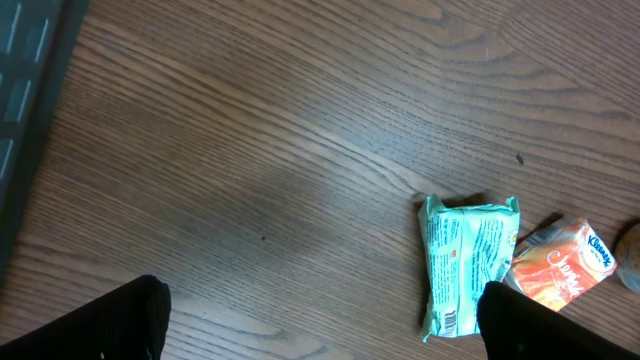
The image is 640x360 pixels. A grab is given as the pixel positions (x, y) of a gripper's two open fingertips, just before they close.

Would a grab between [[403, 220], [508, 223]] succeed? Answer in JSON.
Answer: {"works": true}

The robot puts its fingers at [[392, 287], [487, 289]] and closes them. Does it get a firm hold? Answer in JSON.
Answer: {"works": true}

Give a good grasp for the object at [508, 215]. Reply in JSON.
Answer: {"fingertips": [[399, 295], [484, 279]]}

